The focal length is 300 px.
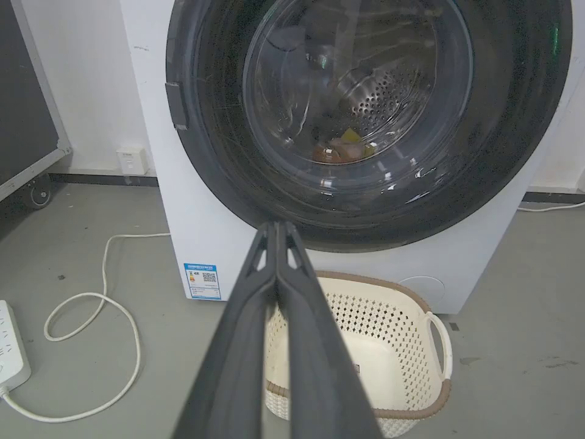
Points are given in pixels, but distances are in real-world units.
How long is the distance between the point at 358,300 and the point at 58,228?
0.962 m

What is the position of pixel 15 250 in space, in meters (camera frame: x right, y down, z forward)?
(-0.832, 0.096, 0.839)

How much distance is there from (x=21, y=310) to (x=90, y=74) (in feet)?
2.410

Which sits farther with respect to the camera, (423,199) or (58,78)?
(58,78)

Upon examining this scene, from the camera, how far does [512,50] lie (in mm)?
341

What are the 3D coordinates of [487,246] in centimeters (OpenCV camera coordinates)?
(35.5, 4.8, 54.8)

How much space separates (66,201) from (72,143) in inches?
8.65

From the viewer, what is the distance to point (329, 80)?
430 mm

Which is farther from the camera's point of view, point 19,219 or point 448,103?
point 19,219

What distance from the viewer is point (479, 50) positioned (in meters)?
0.351

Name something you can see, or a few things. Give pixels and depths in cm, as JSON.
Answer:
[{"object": "door", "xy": [514, 122], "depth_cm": 37.8}]

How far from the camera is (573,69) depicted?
14.72 inches

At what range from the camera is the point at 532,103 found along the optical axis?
0.361 m

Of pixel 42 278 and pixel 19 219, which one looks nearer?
pixel 42 278

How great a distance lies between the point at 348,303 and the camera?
24.05 inches

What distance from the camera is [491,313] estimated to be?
71.0cm

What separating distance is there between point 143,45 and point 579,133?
1.276 meters

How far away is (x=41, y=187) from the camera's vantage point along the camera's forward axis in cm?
100.2
